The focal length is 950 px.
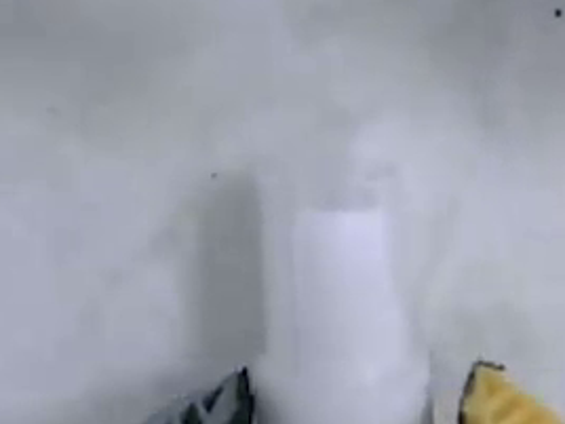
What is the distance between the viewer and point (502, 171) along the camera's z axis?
0.157m

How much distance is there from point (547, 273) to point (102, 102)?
8.0 cm

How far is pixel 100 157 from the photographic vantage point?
148mm

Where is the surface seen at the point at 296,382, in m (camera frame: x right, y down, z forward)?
(0.002, 0.023, 0.126)

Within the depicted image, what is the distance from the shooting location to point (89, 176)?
0.148 m

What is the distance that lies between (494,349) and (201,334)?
0.167 feet

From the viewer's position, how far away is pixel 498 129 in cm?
15.5

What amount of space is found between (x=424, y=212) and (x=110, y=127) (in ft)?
0.173

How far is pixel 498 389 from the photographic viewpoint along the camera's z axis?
0.119 metres

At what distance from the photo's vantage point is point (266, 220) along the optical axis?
0.154 metres

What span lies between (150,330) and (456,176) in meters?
0.056

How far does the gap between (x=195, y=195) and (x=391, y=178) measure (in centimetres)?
3.2

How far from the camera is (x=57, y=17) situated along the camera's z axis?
0.142 m

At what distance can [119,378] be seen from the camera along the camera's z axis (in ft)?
0.518

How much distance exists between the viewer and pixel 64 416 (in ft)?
0.520

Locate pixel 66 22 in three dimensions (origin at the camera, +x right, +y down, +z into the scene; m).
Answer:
(-0.032, -0.028, 0.142)

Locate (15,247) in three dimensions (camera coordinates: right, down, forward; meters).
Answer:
(-0.041, 0.006, 0.150)

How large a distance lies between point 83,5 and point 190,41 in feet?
0.054
